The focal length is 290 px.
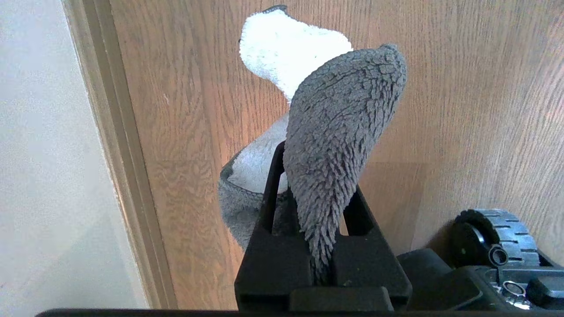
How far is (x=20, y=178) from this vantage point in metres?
0.285

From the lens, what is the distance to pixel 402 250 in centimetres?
56.6

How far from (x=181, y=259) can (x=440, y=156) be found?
1.734 feet

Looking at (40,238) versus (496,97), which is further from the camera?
(496,97)

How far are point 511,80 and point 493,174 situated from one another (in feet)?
0.529

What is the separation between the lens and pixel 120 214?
0.455m

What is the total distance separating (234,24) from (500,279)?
0.483 meters

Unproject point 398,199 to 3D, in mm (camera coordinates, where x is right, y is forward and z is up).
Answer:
(213, 522, -65)

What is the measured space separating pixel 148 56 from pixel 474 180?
0.576m

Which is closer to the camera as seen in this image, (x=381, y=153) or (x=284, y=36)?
(x=284, y=36)

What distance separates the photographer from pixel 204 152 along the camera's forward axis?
19.22 inches

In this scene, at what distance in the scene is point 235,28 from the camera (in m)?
0.408

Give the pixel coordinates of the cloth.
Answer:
(339, 132)

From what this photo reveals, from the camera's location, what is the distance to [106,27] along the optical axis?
1.283ft

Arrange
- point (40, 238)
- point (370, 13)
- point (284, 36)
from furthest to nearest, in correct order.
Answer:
point (370, 13) > point (40, 238) > point (284, 36)

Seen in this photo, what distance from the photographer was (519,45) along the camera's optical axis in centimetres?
41.0

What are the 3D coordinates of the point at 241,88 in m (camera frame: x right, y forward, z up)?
(-0.062, 0.443, 0.117)

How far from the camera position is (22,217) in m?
0.291
